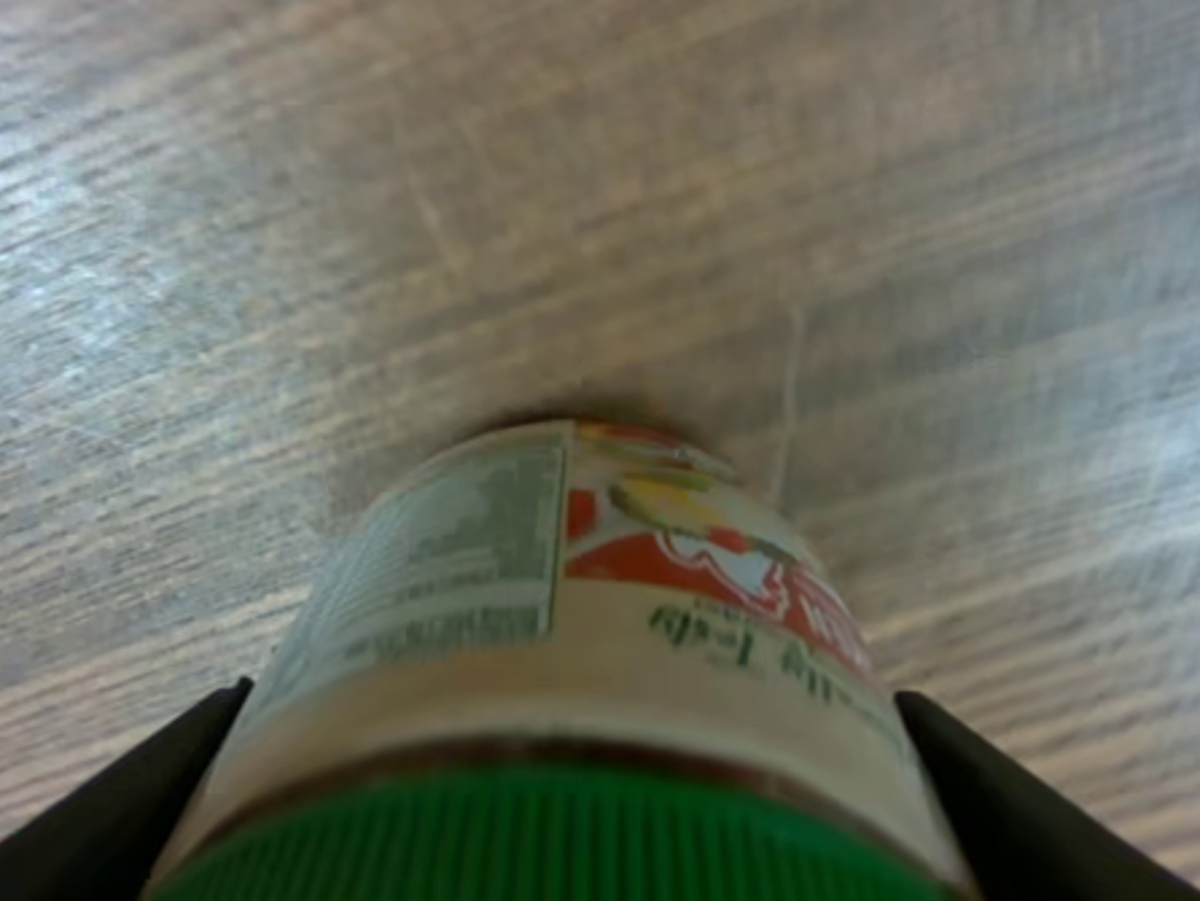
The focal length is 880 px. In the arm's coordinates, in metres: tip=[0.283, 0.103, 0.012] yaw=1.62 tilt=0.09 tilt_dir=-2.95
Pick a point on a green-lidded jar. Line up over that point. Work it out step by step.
Green-lidded jar: pixel (531, 579)
Where the gripper would land: (575, 608)
Offset right in the image ≈ -0.004 m
Offset up in the image ≈ 0.026 m
Image right, in the arm's axes = (cos(yaw), sin(yaw)) = (cos(1.62), sin(1.62)) = (-0.049, 0.999)
Image up, in the arm's axes = (-sin(yaw), cos(yaw)) = (-0.999, -0.049)
Move = offset right · image right + offset up · image up = -0.004 · (-0.049, 0.999) + 0.026 · (-0.999, -0.049) = (-0.026, -0.005) m
Target = tip + move = (0.283, 0.103) + (-0.026, -0.005) = (0.257, 0.098) m
Length of the move = √((-0.026)² + (-0.005)²) = 0.026 m
Lined up before moving (within 0.02 m)? 0.026 ≥ 0.02, so no
